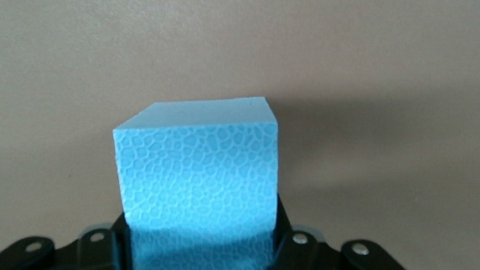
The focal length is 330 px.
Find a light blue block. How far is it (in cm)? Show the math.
Location: (197, 161)
Edges: (122, 194), (276, 185)
Span in the image = √((276 − 122)² + (194 − 185)²) = 154 px
Physical span ≈ 5.6 cm
Distance = focal length × physical span ÷ span in the image = 330 × 5.6 ÷ 154 = 12.0 cm
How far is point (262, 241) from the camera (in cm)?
12.0
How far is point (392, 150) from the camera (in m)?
0.174
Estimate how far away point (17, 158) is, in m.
0.180
